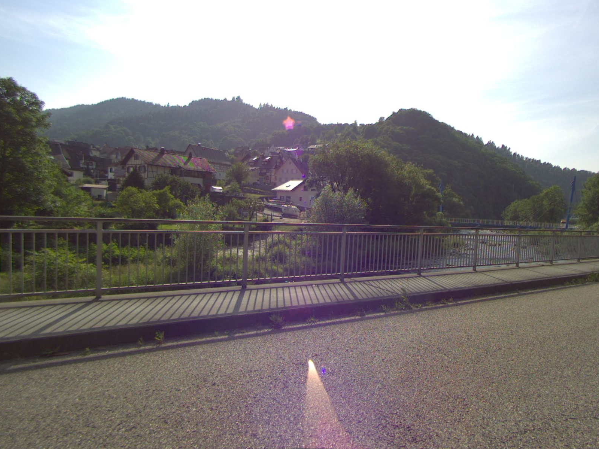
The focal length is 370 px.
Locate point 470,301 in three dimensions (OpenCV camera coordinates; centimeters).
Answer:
(328, 141, 698)

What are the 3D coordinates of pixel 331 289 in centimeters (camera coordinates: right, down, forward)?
(60, 114, 673)

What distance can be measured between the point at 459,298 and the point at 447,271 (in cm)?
217

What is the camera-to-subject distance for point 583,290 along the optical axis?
8.62 meters

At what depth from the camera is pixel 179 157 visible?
3000 inches

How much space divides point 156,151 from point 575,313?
7626cm

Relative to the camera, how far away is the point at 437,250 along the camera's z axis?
9.87 meters

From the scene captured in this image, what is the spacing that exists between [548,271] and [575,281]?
0.67 metres

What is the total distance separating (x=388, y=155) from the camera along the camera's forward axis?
68.3 m

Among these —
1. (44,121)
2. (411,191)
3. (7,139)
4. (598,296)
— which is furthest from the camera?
(411,191)

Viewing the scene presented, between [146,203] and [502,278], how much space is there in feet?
124

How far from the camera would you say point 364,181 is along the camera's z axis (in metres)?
62.7

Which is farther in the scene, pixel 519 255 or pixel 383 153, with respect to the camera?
pixel 383 153

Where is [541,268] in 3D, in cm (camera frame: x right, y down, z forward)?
(716, 125, 1073)

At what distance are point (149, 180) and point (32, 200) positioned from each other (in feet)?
99.0

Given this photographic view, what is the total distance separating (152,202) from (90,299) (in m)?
19.5

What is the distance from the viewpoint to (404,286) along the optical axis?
7.07 metres

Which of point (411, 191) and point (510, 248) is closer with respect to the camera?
point (510, 248)

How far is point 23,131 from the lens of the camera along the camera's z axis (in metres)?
29.7

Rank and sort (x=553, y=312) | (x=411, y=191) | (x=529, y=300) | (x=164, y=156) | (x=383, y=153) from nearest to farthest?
(x=553, y=312)
(x=529, y=300)
(x=383, y=153)
(x=411, y=191)
(x=164, y=156)

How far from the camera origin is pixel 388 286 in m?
7.10

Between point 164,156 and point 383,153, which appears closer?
point 383,153

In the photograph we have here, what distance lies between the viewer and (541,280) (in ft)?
32.2
